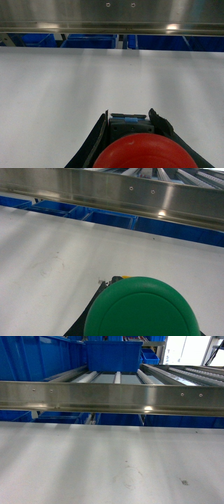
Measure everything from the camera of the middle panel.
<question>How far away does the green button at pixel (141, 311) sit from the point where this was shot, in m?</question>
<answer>0.06 m.</answer>
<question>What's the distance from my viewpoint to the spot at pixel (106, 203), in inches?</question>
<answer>16 in.</answer>
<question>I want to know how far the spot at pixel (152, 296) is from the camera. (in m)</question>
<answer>0.06 m.</answer>
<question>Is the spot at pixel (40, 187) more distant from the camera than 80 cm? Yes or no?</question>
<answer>No.</answer>
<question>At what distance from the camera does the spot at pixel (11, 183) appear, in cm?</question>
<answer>44 cm.</answer>
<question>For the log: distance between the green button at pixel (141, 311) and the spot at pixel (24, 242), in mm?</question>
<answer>461 mm.</answer>
